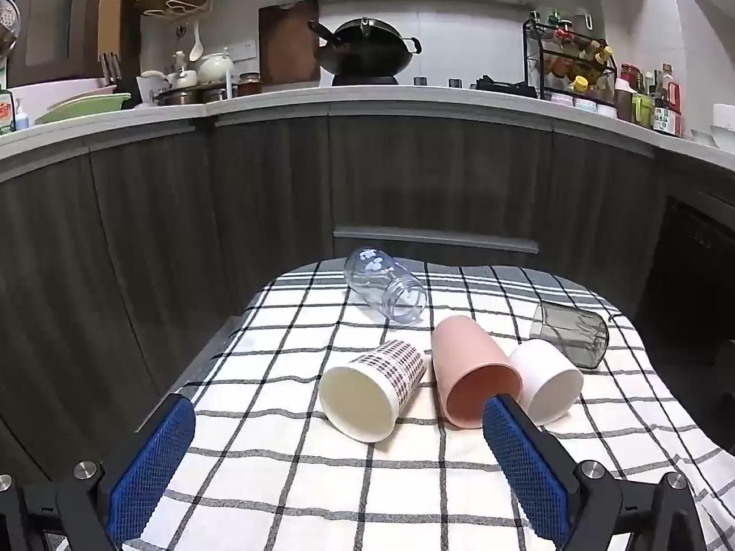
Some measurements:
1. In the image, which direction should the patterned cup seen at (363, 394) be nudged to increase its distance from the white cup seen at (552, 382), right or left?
left
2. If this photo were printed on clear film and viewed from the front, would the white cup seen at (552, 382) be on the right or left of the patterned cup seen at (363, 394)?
right
